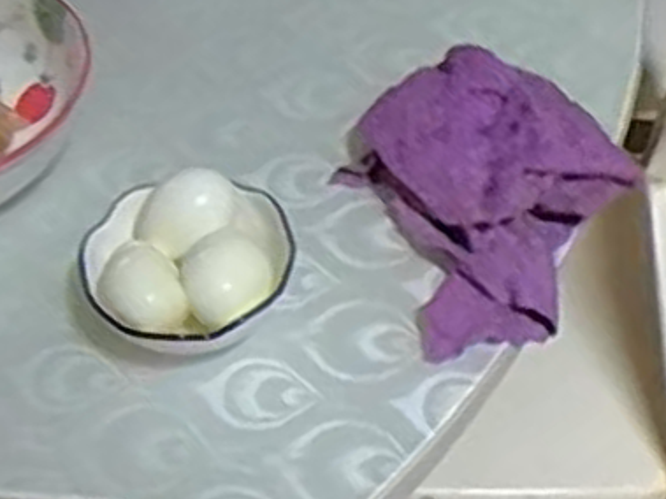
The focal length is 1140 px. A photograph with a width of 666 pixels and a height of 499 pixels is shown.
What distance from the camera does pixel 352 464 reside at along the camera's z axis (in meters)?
0.52

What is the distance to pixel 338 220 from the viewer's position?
24.12 inches

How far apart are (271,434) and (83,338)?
0.11m

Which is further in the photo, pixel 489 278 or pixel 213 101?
pixel 213 101

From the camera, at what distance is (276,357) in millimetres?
556

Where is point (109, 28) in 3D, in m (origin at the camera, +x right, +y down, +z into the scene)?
(-0.145, -0.144, 0.736)

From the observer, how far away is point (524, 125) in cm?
60.8

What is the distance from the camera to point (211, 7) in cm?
74.9

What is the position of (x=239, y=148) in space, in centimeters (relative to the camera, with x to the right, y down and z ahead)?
(-5.3, -5.8, 65.3)

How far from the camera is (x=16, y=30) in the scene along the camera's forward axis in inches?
26.21

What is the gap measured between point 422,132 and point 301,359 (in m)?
0.14

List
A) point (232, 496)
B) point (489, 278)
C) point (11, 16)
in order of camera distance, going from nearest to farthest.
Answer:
1. point (232, 496)
2. point (489, 278)
3. point (11, 16)

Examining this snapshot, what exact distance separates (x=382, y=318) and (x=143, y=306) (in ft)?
0.39

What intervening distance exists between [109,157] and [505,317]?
253mm

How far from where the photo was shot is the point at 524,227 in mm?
581

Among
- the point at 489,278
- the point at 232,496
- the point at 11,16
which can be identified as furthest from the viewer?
the point at 11,16

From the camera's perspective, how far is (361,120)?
650 mm

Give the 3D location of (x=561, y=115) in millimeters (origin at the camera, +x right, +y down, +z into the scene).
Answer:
(122, -72, 615)

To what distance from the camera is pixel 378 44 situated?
2.317ft

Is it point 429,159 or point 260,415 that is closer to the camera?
point 260,415

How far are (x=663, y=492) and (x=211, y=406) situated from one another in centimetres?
47.6

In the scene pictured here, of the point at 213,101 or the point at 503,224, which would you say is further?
the point at 213,101

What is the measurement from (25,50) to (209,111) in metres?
0.12
